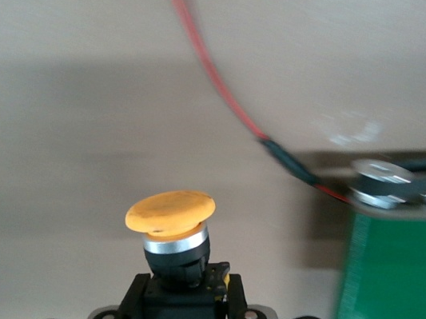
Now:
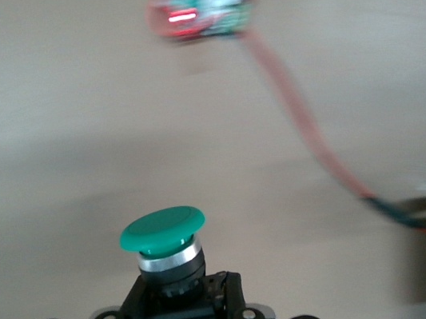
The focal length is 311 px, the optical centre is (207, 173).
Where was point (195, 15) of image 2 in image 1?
out of view
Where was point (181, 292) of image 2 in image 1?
moved
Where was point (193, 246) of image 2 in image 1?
moved
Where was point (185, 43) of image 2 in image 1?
out of view
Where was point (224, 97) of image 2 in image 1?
out of view
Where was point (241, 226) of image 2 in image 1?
[108, 148]
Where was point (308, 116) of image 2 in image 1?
[196, 17]
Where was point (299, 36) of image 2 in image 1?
out of view
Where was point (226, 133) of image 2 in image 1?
[89, 23]
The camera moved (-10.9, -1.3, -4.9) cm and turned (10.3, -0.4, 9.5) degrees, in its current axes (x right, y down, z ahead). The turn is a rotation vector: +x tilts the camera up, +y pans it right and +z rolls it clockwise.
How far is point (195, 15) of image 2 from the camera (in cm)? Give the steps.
In image 1: out of view, so can't triangulate
Estimated depth: about 24.1 cm
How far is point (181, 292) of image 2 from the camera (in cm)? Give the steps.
In image 1: it moved, so can't triangulate
Estimated depth: about 12.9 cm
